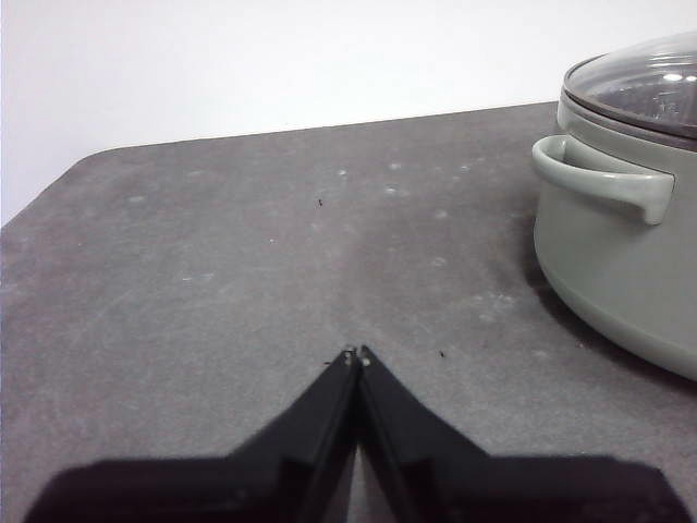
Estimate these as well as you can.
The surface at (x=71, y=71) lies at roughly 0.684 meters from the camera.
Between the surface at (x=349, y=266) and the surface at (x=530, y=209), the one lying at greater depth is the surface at (x=530, y=209).
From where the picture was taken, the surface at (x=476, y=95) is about 0.776 meters away.
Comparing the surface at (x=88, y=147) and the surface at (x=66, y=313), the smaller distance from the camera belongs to the surface at (x=66, y=313).
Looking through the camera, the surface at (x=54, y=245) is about 0.478 meters away.
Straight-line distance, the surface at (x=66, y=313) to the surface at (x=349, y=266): 0.219 meters.
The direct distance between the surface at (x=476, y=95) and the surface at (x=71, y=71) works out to 0.588 meters.
